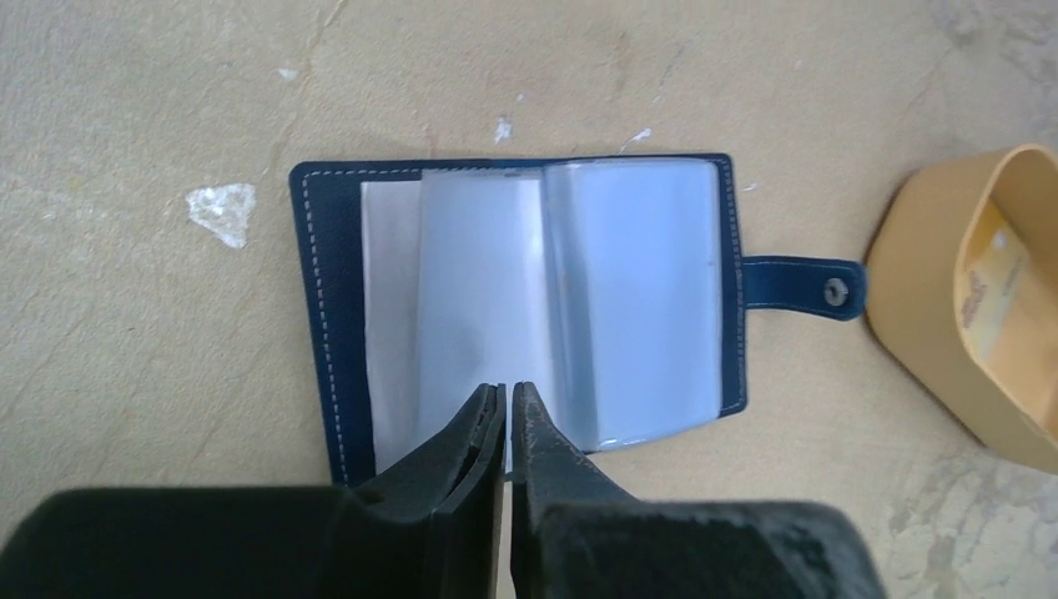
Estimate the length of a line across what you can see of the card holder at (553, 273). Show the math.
True size: about 16.9 cm
Edges: (311, 326), (809, 258)
Apparent size = sqrt((809 - 311)^2 + (326 - 258)^2) = 503 px
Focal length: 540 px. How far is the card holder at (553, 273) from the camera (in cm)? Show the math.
Distance = focal length * true size / apparent size = 540 * 16.9 / 503 = 18.1 cm
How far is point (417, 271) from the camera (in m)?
0.156
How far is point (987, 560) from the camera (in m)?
0.308
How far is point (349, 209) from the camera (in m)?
0.150
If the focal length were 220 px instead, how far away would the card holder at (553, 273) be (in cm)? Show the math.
Distance = focal length * true size / apparent size = 220 * 16.9 / 503 = 7.4 cm
